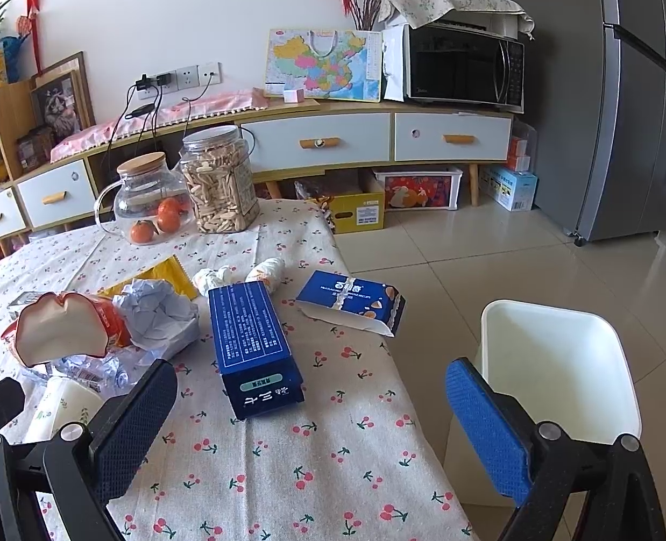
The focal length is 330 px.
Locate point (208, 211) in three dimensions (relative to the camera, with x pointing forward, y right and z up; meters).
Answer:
(0.465, -0.184, 0.089)

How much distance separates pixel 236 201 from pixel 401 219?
799 millimetres

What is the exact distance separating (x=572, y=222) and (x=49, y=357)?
141.9cm

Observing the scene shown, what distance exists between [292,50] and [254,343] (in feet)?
3.722

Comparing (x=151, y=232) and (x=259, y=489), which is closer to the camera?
(x=259, y=489)

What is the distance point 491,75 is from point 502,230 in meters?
0.554

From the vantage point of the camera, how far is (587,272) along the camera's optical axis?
869 millimetres

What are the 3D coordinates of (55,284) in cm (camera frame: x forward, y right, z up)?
(38.4, -43.1, -2.2)

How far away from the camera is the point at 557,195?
3.469 ft

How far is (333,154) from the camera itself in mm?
1017

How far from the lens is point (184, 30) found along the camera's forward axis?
0.900 metres

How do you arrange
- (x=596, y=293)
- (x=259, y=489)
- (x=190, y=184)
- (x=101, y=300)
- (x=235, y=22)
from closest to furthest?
(x=259, y=489) < (x=101, y=300) < (x=190, y=184) < (x=596, y=293) < (x=235, y=22)

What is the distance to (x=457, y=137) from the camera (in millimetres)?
1024

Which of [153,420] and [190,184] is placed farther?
[190,184]

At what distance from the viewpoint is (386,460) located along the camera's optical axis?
211mm

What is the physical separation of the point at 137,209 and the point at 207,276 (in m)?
0.213

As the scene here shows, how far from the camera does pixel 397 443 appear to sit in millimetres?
220

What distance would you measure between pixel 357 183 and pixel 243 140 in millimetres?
858

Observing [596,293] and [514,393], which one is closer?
[514,393]

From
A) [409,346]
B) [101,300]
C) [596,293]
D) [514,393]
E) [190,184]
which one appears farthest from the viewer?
[596,293]

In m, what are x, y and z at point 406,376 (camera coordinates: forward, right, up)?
(0.637, 0.151, -0.213)

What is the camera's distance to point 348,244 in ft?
3.388

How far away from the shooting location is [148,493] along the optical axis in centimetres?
17.5
